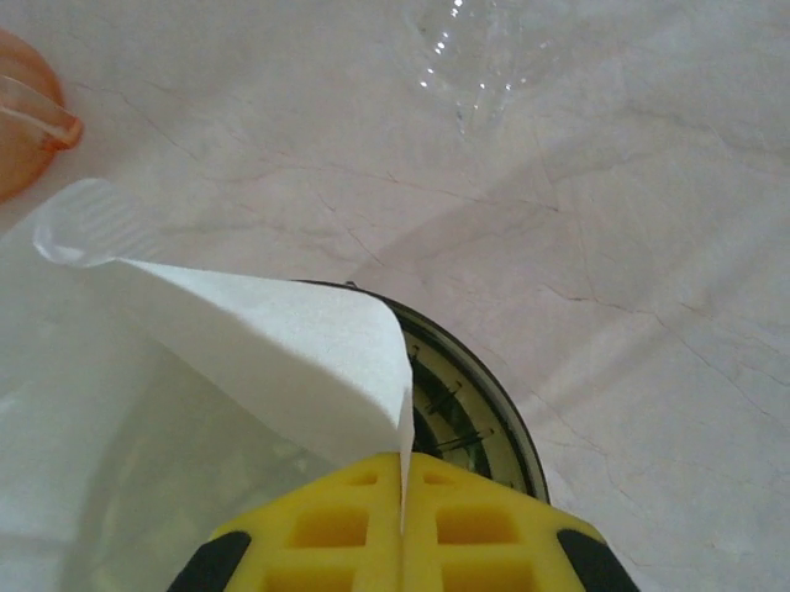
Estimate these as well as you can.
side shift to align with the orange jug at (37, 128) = 16.1 centimeters left
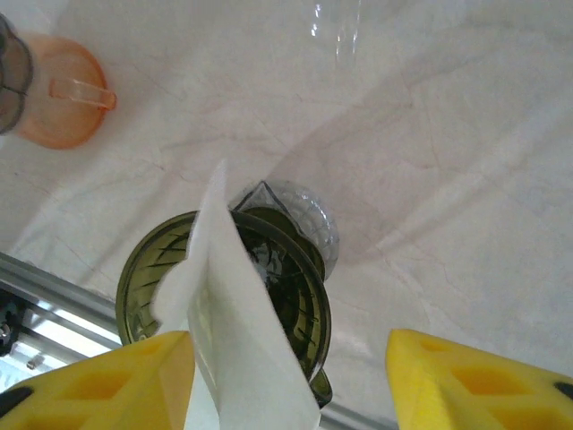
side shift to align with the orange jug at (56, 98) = 18.2 centimeters left
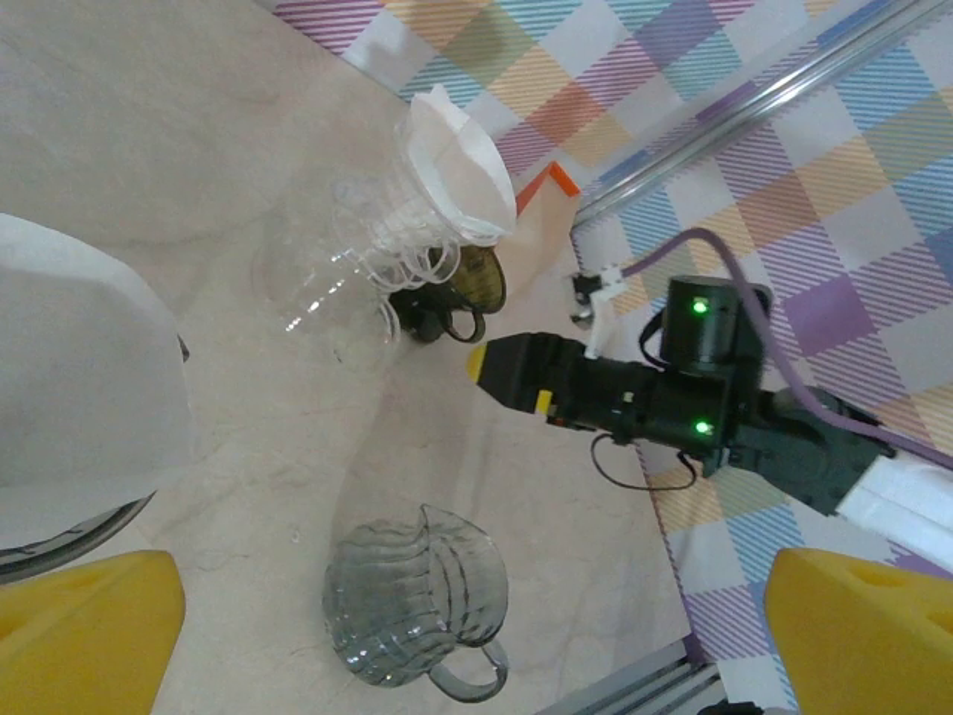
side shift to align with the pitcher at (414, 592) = 3.2 centimeters left
